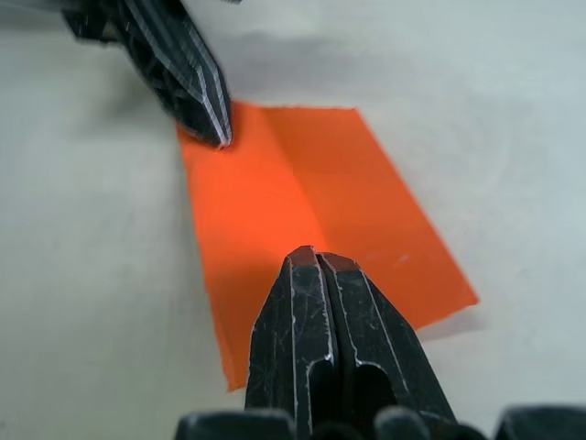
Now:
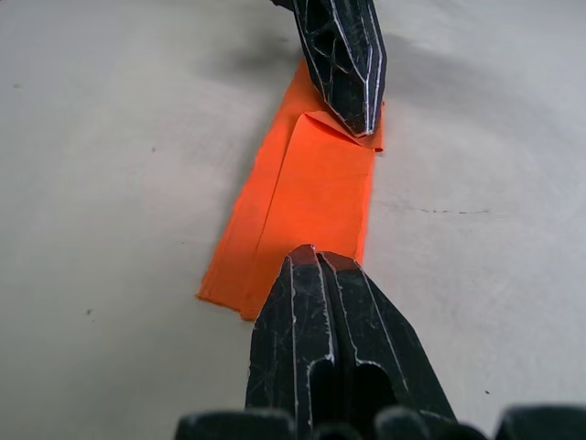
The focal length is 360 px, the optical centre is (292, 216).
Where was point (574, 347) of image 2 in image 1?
[494, 335]
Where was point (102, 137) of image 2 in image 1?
[11, 252]
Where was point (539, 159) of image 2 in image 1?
[444, 144]
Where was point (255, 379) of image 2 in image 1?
on the gripper
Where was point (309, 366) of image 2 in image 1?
on the gripper
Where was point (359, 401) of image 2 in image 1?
on the gripper
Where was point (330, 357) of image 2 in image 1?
on the gripper
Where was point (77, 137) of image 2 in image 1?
out of view
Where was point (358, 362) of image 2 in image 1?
on the gripper
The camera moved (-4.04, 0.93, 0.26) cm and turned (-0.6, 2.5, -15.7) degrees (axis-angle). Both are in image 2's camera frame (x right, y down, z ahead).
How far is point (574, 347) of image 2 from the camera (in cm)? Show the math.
Same point in image 1: (494, 335)
Lens distortion: small
Without the rotation = (494, 335) rotated by (0.6, -2.5, 15.7) degrees = (435, 375)
Disparity in x = 435 - 574 = -139 px
Pixels from centre = 435 - 292 = 143 px
Depth = (focal length · move right - pixels from centre · move ahead) / disparity = (360 · (-4.04) - 143 · 0.26) / (-139) = (-1454.4 - 37.18) / (-139) = -1491.58 / (-139) = 10.7 cm
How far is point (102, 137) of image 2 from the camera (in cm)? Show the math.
Same point in image 1: (11, 252)
Lens distortion: small
Without the rotation = (11, 252) rotated by (0.6, -2.5, 15.7) degrees = (-14, 167)
Disparity in x = -14 - 102 = -116 px
Pixels from centre = -14 - 292 = -306 px
Depth = (focal length · move right - pixels from centre · move ahead) / disparity = (360 · (-4.04) - (-306) · 0.26) / (-116) = (-1454.4 - (-79.56)) / (-116) = -1374.84 / (-116) = 11.9 cm
